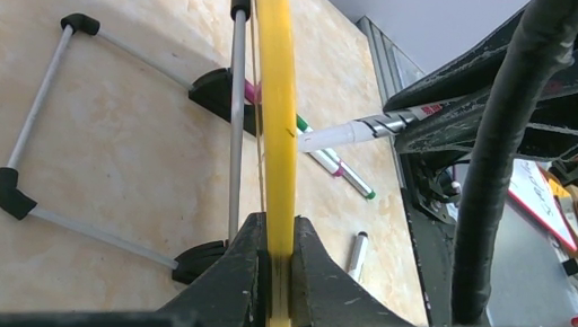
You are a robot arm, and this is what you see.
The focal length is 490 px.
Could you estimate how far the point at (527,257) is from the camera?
75.1cm

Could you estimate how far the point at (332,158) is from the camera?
46.6cm

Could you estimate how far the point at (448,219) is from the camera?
59.2cm

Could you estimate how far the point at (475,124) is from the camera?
20.7cm

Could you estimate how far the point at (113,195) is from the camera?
26.9cm

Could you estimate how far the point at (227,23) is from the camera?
47.5cm

